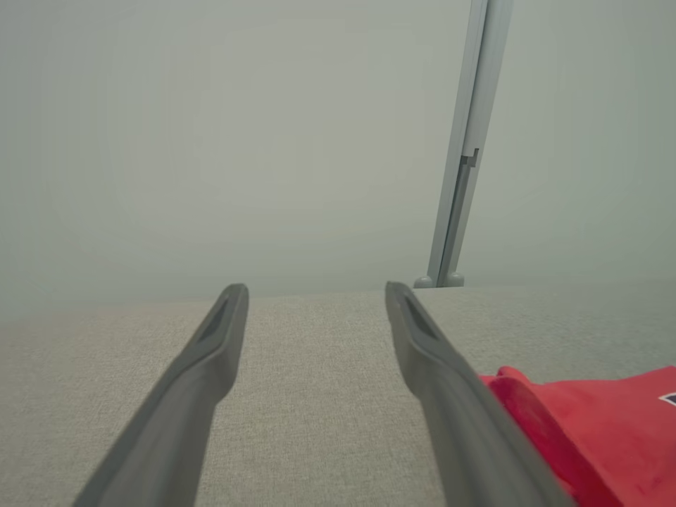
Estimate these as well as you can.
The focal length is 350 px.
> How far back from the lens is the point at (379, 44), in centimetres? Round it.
57 cm
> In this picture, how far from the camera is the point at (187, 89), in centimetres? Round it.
53 cm
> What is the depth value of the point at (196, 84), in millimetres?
534 mm
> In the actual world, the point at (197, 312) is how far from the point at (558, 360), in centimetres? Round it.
35 cm
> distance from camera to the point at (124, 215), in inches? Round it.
23 in
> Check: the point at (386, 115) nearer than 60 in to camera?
Yes
